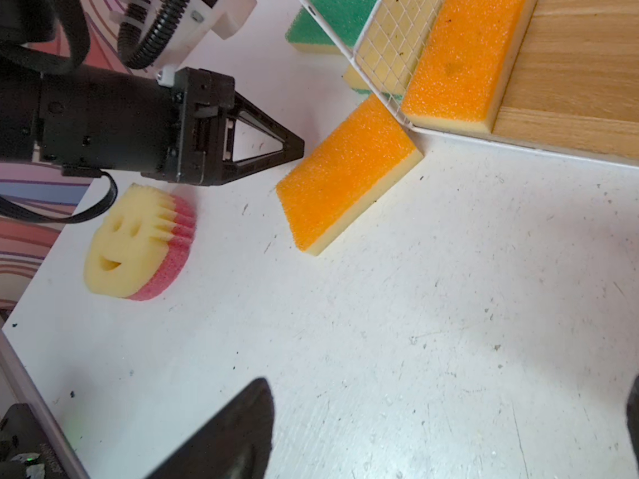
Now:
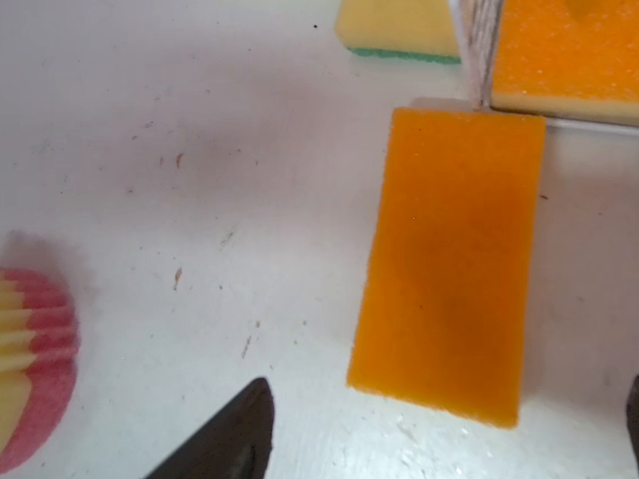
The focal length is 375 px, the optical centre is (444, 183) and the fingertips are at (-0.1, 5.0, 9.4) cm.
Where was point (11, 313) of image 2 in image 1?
[169, 211]
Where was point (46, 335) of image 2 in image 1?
[180, 227]
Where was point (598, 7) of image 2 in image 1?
[459, 69]
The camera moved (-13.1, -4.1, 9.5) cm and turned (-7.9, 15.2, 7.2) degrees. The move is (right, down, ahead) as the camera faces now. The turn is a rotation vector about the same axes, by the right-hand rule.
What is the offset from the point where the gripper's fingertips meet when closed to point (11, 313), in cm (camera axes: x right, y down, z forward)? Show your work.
Match in image 1: (169, 211)
Lens distortion: small
Corrected for the turn = (169, 211) rotated by (7.9, -15.2, -7.2) degrees = (-18, 211)
Disparity in y = 211 - 313 = -102 px
Pixels from centre = 211 - 183 = 28 px
Depth = (focal length · move down - pixels from centre · move ahead) / disparity = (375 · (-4.1) - 28 · 9.5) / (-102) = (-1537.5 - 266) / (-102) = -1803.5 / (-102) = 17.7 cm
Right of the camera ≈ -20.5 cm
Down from the camera ≈ 5.8 cm
Offset = (right, down, depth) - fingertips = (-20.5, 5.8, 17.7) - (-0.1, 5.0, 9.4) = (-20.4, 0.8, 8.3) cm
Would closing now pinch that exact spot? no
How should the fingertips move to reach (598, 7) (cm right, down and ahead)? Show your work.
Match in image 1: (459, 69)
Lens distortion: small
Corrected for the turn = (459, 69) rotated by (7.9, -15.2, -7.2) degrees = (337, 10)
Disparity in x = 337 - 598 = -261 px
Pixels from centre = 337 - 444 = -107 px
Depth = (focal length · move right - pixels from centre · move ahead) / disparity = (375 · (-13.1) - (-107) · 9.5) / (-261) = (-4912.5 - (-1016.5)) / (-261) = -3896 / (-261) = 14.9 cm
Right of the camera ≈ 6.2 cm
Down from the camera ≈ -6.6 cm
Offset = (right, down, depth) - fingertips = (6.2, -6.6, 14.9) - (-0.1, 5.0, 9.4) = (6.3, -11.6, 5.5) cm
Would closing now pinch that exact spot? no
